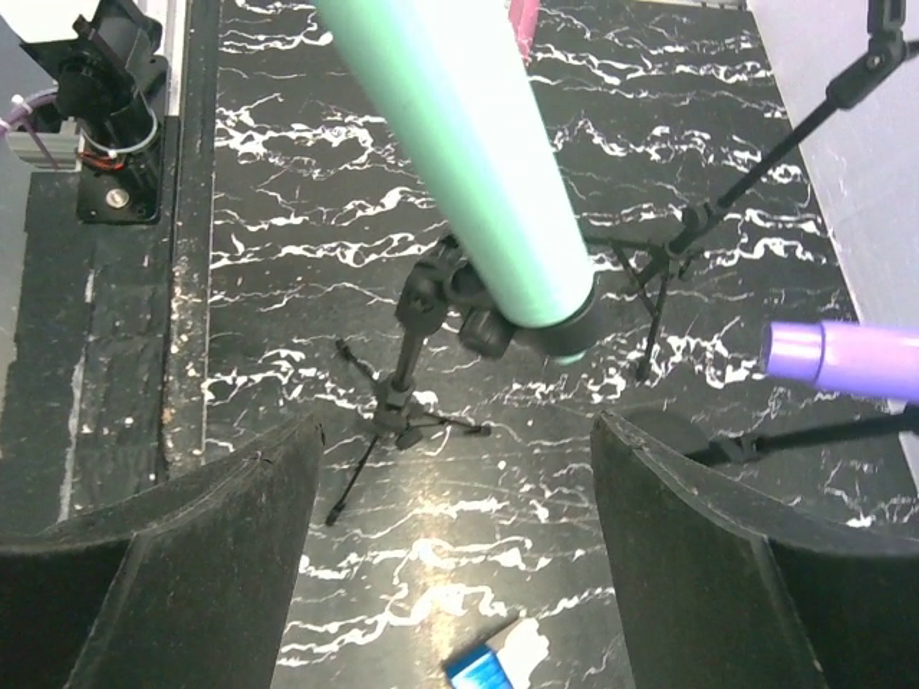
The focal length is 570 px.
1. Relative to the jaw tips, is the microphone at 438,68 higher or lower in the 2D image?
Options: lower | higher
higher
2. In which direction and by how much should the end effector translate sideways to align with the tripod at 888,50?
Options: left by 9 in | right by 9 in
right by 9 in
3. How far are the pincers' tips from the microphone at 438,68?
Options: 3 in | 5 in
3 in
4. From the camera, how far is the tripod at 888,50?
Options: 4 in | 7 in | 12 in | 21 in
12 in
